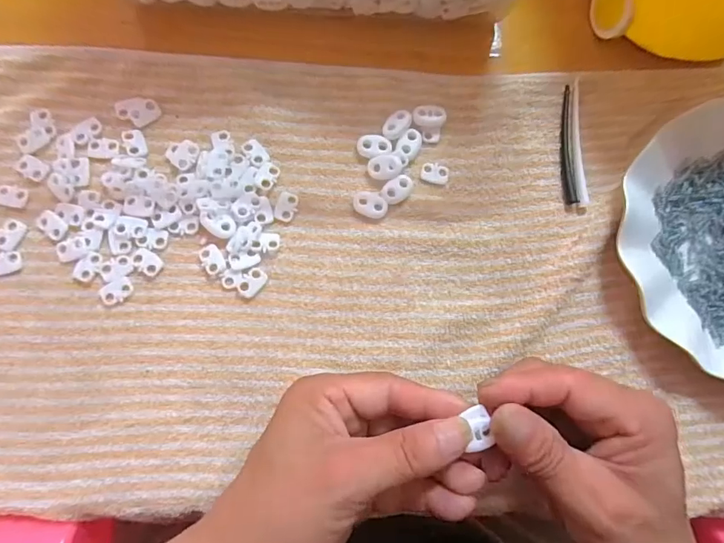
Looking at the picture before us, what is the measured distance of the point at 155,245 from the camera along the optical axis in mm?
281

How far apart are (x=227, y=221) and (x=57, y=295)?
0.106m

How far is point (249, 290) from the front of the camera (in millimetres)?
280

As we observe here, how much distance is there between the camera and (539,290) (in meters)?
0.296

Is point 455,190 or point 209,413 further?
point 455,190

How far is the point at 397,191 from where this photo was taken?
296 millimetres

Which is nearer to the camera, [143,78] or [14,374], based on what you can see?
[14,374]

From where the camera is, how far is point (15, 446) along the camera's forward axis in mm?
260

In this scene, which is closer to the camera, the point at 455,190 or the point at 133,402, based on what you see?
the point at 133,402

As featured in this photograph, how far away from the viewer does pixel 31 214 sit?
0.279 metres

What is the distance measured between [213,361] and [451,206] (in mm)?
177

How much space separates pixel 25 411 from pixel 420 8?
0.337 meters

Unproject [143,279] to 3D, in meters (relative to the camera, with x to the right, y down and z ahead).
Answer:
(-0.130, 0.005, 0.280)

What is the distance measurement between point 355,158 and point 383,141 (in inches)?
0.85

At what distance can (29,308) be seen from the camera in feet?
0.890

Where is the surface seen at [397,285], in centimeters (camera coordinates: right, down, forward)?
(2.3, 0.9, 29.2)

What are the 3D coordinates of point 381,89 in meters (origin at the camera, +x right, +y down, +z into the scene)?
(0.014, -0.122, 0.309)

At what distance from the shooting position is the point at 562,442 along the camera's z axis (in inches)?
8.29

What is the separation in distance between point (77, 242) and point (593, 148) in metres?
0.337

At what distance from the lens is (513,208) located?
0.305 meters

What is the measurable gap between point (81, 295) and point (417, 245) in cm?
20.3
